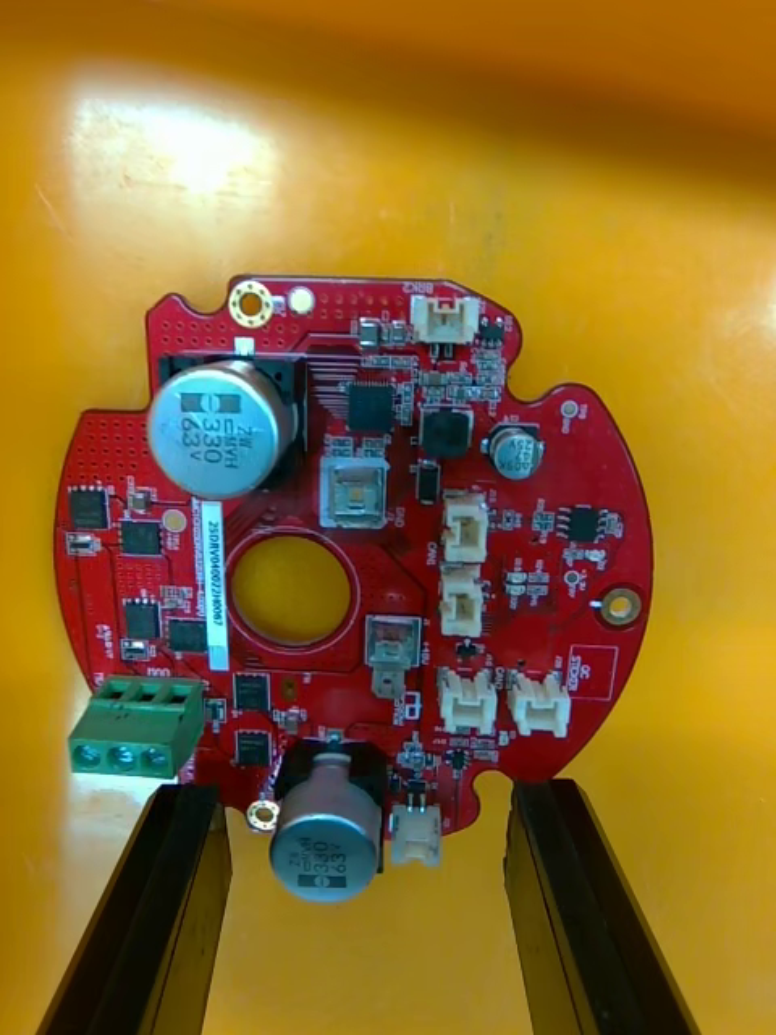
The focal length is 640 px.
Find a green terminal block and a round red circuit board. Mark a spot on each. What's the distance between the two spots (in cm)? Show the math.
Green terminal block: pixel (138, 728), depth: about 9.2 cm
Round red circuit board: pixel (350, 566), depth: about 9.5 cm
Difference across the image: about 3.9 cm
Depth difference = 9.5 - 9.2 = 0.3 cm
Distance = sqrt(difference across the image^2 + depth difference^2) = sqrt(3.9^2 + 0.3^2) = 3.9 cm
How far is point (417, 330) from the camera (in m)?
0.085
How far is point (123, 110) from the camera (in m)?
0.084
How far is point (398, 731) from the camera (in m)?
0.102
